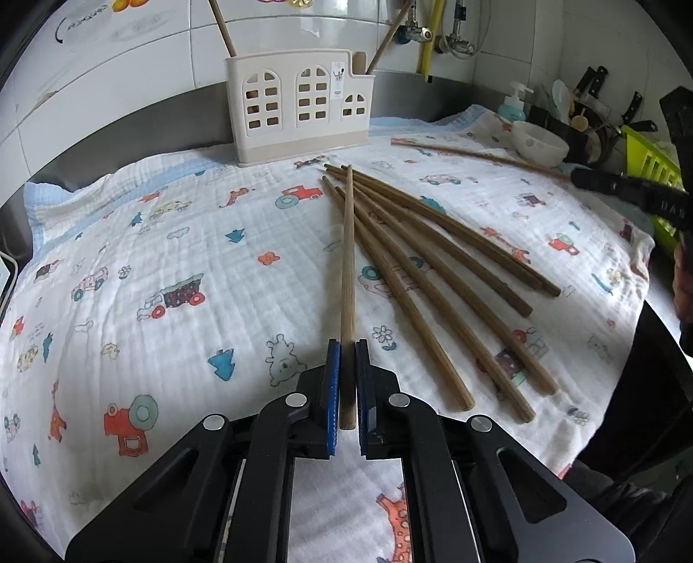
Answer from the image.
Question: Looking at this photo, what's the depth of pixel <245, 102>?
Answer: 23.7 cm

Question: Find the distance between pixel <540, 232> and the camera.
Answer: 21.9 cm

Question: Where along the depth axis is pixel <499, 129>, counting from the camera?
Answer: 43.1 cm

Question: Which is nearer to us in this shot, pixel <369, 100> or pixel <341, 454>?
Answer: pixel <341, 454>

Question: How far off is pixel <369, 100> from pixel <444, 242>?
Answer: 25.5 cm

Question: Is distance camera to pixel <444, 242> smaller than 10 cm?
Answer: nope

